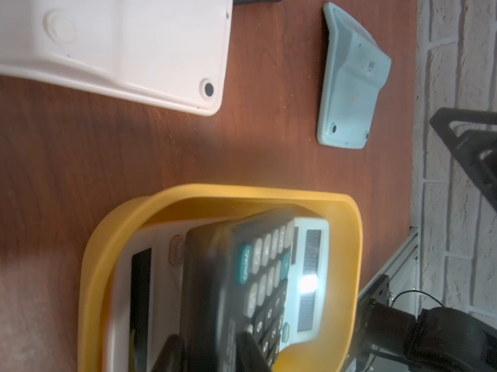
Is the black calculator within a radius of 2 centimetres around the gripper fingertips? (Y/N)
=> N.
